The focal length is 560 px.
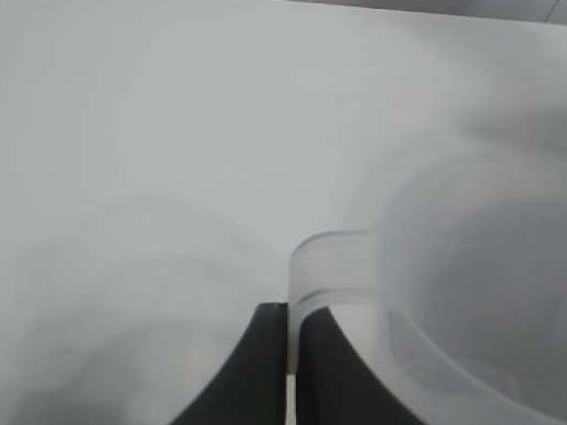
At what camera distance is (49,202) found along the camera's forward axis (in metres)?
0.223

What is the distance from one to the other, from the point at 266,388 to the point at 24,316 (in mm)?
132

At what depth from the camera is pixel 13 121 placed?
9.88 inches

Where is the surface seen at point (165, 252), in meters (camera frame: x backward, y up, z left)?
(-0.215, -0.015, 0.045)

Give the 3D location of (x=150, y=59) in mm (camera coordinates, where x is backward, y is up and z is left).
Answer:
(-305, 82, 71)

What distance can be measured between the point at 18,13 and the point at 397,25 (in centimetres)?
24.1

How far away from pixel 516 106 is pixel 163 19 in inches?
8.67

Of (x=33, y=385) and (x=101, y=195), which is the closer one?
(x=33, y=385)

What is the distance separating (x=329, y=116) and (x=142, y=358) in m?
0.165

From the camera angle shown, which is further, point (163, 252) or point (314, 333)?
point (163, 252)

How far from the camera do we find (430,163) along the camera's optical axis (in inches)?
11.33

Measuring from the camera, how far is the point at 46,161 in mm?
238

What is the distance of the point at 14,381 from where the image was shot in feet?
0.567

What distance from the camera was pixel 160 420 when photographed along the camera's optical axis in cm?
17.3

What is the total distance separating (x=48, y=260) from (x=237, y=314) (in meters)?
0.070

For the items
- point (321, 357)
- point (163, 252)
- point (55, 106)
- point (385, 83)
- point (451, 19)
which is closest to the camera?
point (321, 357)

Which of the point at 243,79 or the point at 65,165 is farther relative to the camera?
the point at 243,79

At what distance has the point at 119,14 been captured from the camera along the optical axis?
0.332m

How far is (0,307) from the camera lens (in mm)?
189

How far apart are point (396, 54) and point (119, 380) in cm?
27.2

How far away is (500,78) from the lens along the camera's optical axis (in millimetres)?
366

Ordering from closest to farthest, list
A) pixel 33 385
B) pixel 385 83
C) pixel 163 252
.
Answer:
pixel 33 385
pixel 163 252
pixel 385 83

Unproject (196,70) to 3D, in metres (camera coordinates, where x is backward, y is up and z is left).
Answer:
(-0.307, 0.077, 0.047)
